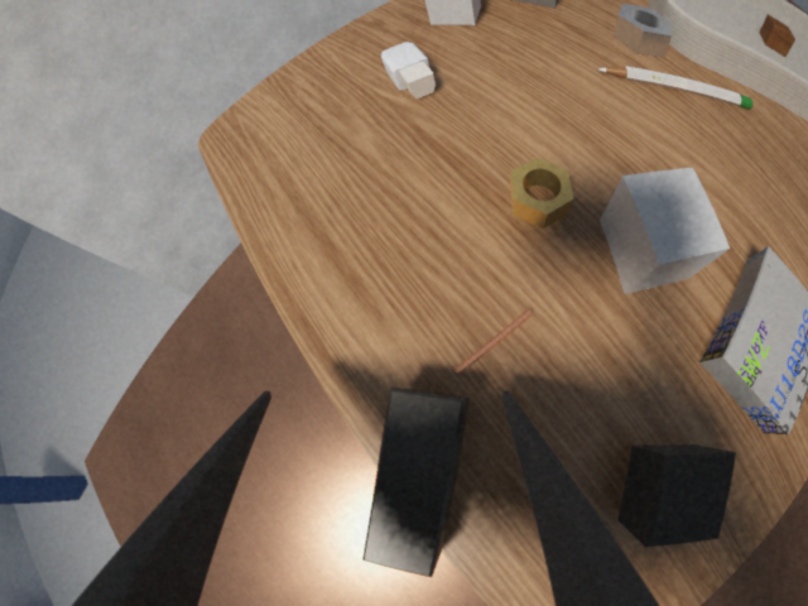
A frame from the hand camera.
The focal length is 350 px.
What would it take, sideways and vertically, for the arm to point at the pencil at pixel <681, 85>?
Answer: The move is 17.5 cm to the right and 14.6 cm up.
How long is a straight line from the fingertips to the plug at pixel <409, 70>?
Answer: 17.2 cm from the fingertips.
Find the gripper displacement, left-right and up-down in the camera view, that aligns it with the block at pixel <414, 480>.
Answer: 1.0 cm to the right and 2.1 cm down.
how far should the hand go to the side and up or down to be in front of the driver bit at pixel <494, 341>
Answer: Move the gripper 4.2 cm to the right and 1.0 cm up.
